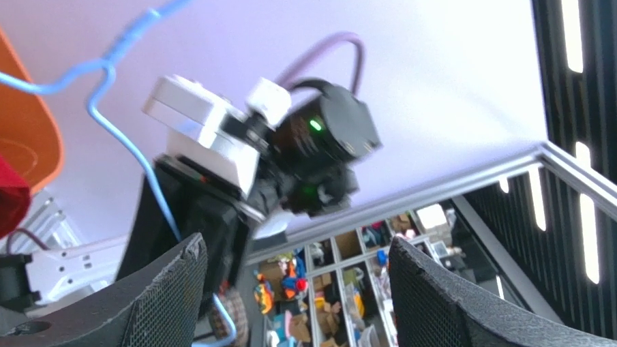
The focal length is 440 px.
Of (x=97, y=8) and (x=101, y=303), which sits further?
(x=97, y=8)

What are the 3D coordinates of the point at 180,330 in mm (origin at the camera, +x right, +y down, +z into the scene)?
(-34, 42, 115)

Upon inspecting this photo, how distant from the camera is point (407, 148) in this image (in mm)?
824

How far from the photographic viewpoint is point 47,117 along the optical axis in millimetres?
641

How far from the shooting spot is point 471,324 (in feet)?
0.262

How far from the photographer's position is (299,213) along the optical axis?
393mm

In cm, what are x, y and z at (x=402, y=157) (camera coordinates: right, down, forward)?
(17.5, -3.0, 83.2)

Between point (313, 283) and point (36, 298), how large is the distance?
16.703ft

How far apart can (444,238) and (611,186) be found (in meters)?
4.886

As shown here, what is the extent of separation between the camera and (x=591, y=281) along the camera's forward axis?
348.2 centimetres

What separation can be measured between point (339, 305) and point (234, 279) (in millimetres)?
4924

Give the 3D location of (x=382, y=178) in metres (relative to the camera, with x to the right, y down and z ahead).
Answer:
(0.140, 0.011, 0.847)

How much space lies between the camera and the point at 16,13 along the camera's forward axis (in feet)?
2.220

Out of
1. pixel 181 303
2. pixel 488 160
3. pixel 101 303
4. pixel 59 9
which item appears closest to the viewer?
pixel 101 303

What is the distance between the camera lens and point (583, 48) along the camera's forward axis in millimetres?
2642

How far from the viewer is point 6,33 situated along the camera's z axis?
68.6 centimetres

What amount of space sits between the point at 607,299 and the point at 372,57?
3614 millimetres

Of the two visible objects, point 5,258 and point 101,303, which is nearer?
point 101,303

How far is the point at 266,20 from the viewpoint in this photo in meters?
0.711

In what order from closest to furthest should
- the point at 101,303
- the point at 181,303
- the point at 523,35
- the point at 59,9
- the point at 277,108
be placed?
the point at 101,303 < the point at 181,303 < the point at 277,108 < the point at 59,9 < the point at 523,35

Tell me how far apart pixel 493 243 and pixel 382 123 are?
186.10 inches

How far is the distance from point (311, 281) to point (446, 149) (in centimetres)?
483.9

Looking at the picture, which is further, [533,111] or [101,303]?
[533,111]
